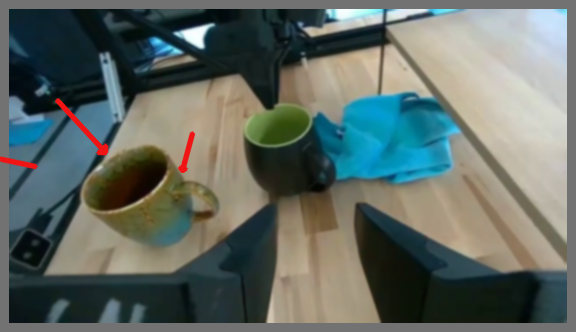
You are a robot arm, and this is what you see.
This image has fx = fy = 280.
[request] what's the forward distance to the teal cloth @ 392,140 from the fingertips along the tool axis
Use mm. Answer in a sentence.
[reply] Along the gripper's pointing direction, the teal cloth @ 392,140 lies ahead of the fingertips by 312mm.
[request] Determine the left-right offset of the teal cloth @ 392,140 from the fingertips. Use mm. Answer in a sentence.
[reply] Centering the tool tip on the teal cloth @ 392,140 calls for a sideways translation of 135mm right.
